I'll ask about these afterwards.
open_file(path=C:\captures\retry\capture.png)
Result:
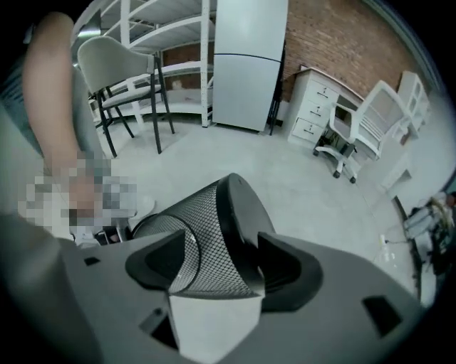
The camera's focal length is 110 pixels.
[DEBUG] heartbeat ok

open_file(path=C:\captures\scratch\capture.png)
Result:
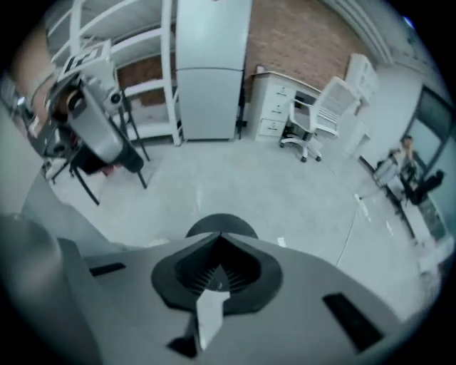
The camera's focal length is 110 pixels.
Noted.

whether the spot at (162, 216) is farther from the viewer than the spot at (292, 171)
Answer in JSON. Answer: {"result": false}
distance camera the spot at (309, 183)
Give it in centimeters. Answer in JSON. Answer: {"result_cm": 74.3}
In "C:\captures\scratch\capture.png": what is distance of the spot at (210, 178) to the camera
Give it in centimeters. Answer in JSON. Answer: {"result_cm": 72.7}
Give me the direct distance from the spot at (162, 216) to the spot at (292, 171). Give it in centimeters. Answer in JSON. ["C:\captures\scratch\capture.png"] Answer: {"result_cm": 100.1}
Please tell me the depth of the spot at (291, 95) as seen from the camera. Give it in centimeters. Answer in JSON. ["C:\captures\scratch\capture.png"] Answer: {"result_cm": 76.7}
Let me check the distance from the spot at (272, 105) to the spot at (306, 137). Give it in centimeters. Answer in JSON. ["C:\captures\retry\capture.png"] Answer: {"result_cm": 45.4}
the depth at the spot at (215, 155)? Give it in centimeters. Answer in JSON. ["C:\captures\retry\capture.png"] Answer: {"result_cm": 70.5}
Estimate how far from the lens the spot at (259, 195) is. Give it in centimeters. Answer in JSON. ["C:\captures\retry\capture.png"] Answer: {"result_cm": 51.9}
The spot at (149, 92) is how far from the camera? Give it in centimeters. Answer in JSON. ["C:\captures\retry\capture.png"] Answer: {"result_cm": 43.3}
